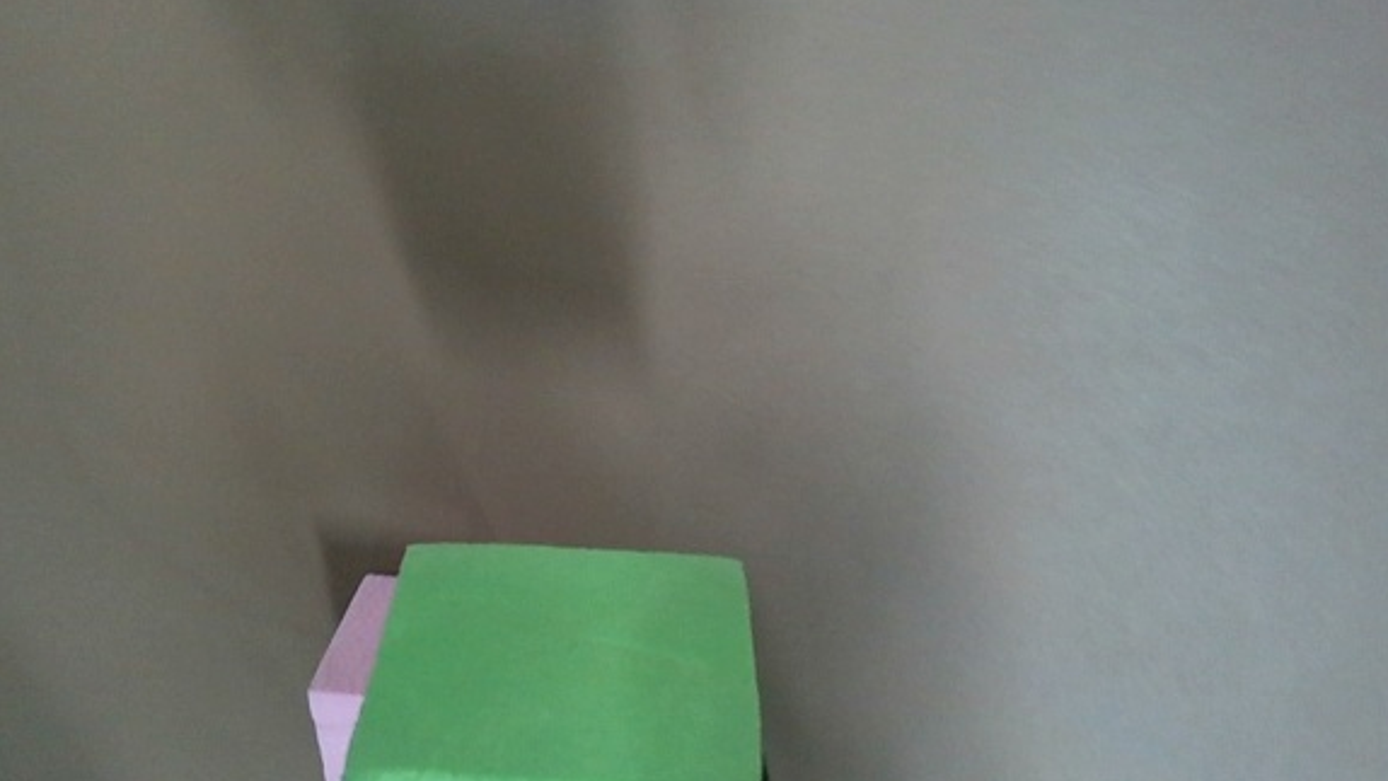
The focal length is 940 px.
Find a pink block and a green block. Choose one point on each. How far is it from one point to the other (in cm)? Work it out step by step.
Pink block: at (339, 685), depth ~ 28.4 cm
Green block: at (554, 777), depth ~ 11.7 cm
Gap across the image ~ 8.3 cm
Depth gap = 28.4 - 11.7 = 16.7 cm
Distance = sqrt(gap across the image**2 + depth gap**2) = sqrt(8.3**2 + 16.7**2) = 18.6 cm
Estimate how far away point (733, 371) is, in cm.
27.9
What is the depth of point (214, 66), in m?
0.265
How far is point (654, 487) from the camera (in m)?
0.305
